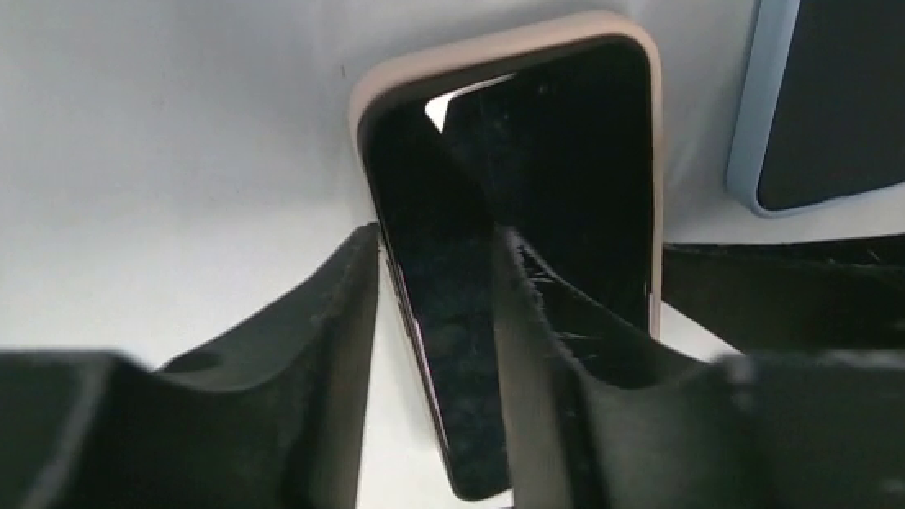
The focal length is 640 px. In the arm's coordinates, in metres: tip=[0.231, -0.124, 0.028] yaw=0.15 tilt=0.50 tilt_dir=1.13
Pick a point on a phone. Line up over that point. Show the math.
Phone: at (524, 128)
Where the gripper would land: (427, 229)
Gap right in the image: about 0.025 m
Gap up in the image: about 0.023 m
Image right, in the arm's axes = (cos(yaw), sin(yaw)) = (cos(0.15), sin(0.15)) = (0.989, 0.149)
Image up, in the arm's axes = (-sin(yaw), cos(yaw)) = (-0.149, 0.989)
Move = gap right * image right + gap up * image up = 0.025 * (0.989, 0.149) + 0.023 * (-0.149, 0.989) = (0.021, 0.026) m
Target = tip + move = (0.231, -0.124) + (0.021, 0.026) = (0.252, -0.098) m
Length of the move = sqrt(0.021^2 + 0.026^2) = 0.033 m
Lined up to begin with (within 0.02 m)? 0.033 >= 0.02, so no
